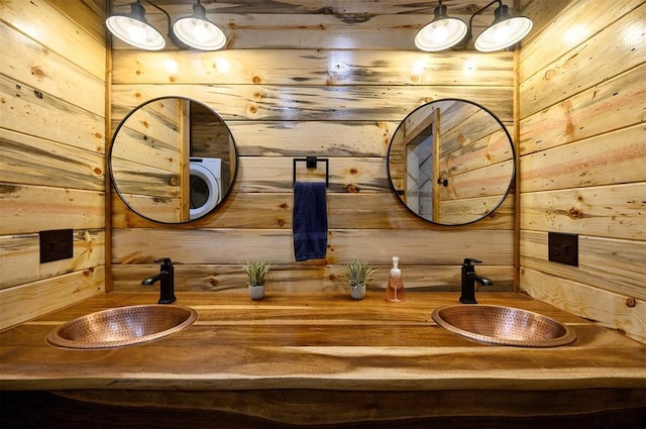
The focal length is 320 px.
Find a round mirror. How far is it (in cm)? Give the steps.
Pixel: (173, 159)
Edge pixels: (110, 153), (236, 167)
Size in pixels = √((236 - 110)² + (167 - 153)²) = 127 px
True size ≈ 56.6 cm
Distance = focal length × true size / size in pixels = 320 × 56.6 / 127 = 142.6 cm
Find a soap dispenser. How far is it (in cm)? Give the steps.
Pixel: (395, 284)
Edge pixels: (395, 302), (396, 256)
Size in pixels = √((396 - 395)² + (302 - 256)²) = 46 px
True size ≈ 19.1 cm
Distance = focal length × true size / size in pixels = 320 × 19.1 / 46 = 132.9 cm
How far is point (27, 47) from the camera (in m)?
1.126
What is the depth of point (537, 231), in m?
1.356
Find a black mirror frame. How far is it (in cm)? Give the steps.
Pixel: (112, 172)
Edge pixels: (110, 148), (237, 173)
Size in pixels = √((237 - 110)² + (173 - 148)²) = 129 px
True size ≈ 57.3 cm
Distance = focal length × true size / size in pixels = 320 × 57.3 / 129 = 142.1 cm
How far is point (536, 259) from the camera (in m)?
1.364
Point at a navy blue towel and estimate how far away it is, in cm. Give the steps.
Pixel: (309, 220)
Edge pixels: (309, 182), (310, 258)
Size in pixels = √((310 - 309)² + (258 - 182)²) = 76 px
True size ≈ 33.6 cm
Distance = focal length × true size / size in pixels = 320 × 33.6 / 76 = 141.5 cm
